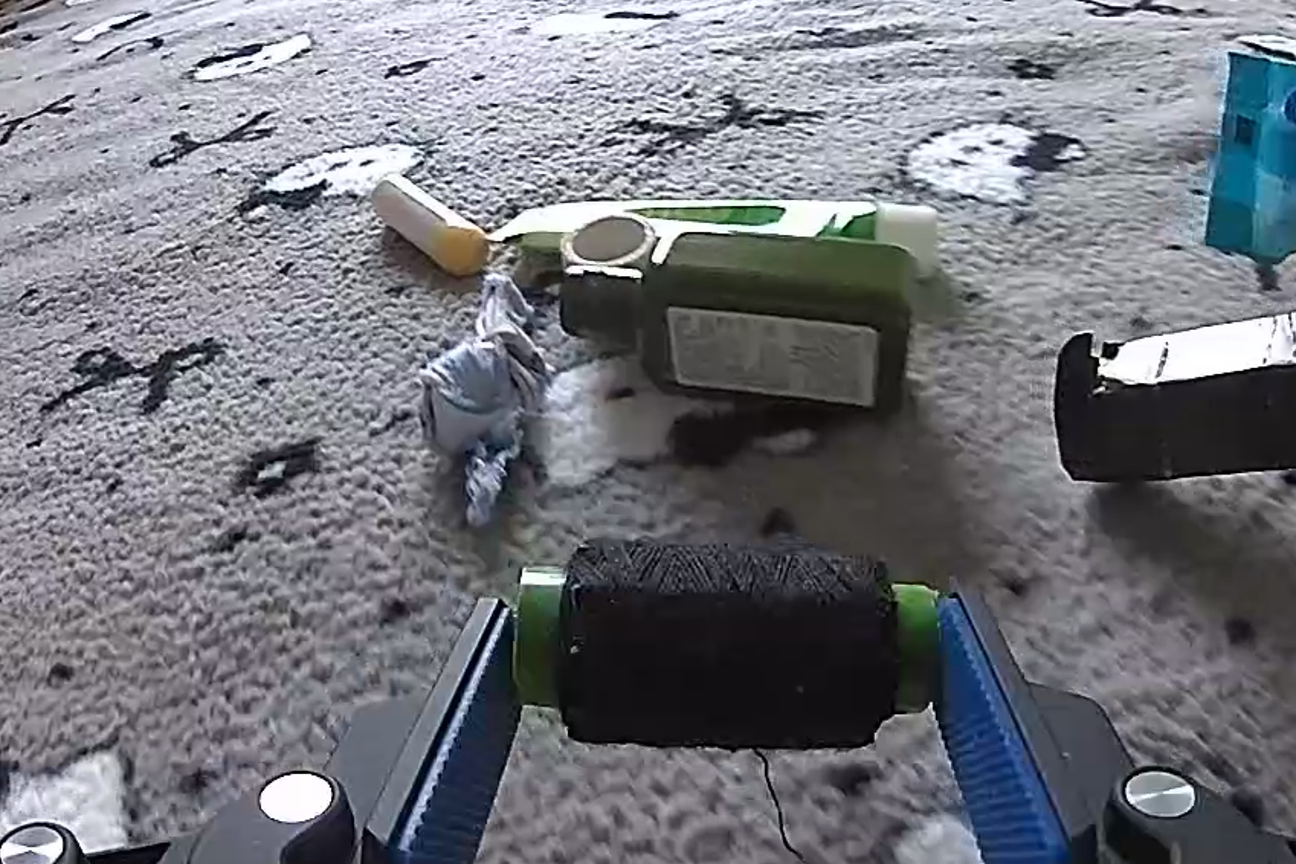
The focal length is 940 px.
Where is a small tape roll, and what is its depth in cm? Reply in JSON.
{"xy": [611, 241], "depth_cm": 32.1}
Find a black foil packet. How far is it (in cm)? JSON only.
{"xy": [1234, 403], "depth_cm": 20.3}
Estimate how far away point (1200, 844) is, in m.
0.064
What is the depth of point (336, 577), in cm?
23.2
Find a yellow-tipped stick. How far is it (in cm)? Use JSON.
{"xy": [431, 220], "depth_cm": 35.5}
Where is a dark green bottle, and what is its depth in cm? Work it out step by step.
Location: (760, 327)
Edges: (560, 293), (909, 330)
Size in pixels = sqrt((909 - 560)**2 + (330 - 293)**2) = 351 px
Real size ~ 10.7 cm
Depth = focal length * real size / size in pixels = 940 * 10.7 / 351 = 28.7 cm
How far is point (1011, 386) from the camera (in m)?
0.289
